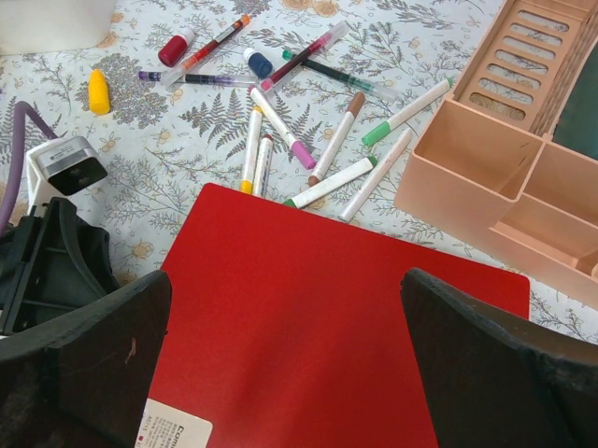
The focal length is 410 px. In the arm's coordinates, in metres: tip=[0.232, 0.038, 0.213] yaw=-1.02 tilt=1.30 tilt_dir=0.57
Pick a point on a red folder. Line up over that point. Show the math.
Red folder: pixel (288, 359)
Where the gripper would land: (307, 349)
Gap right in the picture: about -0.014 m
Gap up in the picture: about -0.008 m
Picture right, in the arm's axes = (cos(yaw), sin(yaw)) = (cos(-1.02), sin(-1.02)) = (0.523, -0.852)
Picture up, in the arm's axes = (-sin(yaw), cos(yaw)) = (0.852, 0.523)
Move = gap right * picture right + gap up * picture up = -0.014 * (0.523, -0.852) + (-0.008) * (0.852, 0.523) = (-0.014, 0.008) m
New position = tip + move = (0.232, 0.038) + (-0.014, 0.008) = (0.218, 0.046) m
Length of the move = sqrt((-0.014)^2 + 0.008^2) = 0.016 m
Lined up before the move (within 0.02 m)? 0.016 < 0.02, so yes
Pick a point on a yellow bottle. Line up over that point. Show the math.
Yellow bottle: pixel (98, 86)
Where the gripper would land: (307, 349)
Gap right in the picture: about -0.230 m
Gap up in the picture: about 0.292 m
Picture right, in the arm's axes = (cos(yaw), sin(yaw)) = (cos(-1.02), sin(-1.02)) = (0.523, -0.852)
Picture up, in the arm's axes = (-sin(yaw), cos(yaw)) = (0.852, 0.523)
Move = gap right * picture right + gap up * picture up = -0.230 * (0.523, -0.852) + 0.292 * (0.852, 0.523) = (0.128, 0.349) m
New position = tip + move = (0.232, 0.038) + (0.128, 0.349) = (0.360, 0.387) m
Length of the move = sqrt(0.128^2 + 0.349^2) = 0.372 m
Lined up before the move (within 0.02 m)? 0.372 >= 0.02, so no
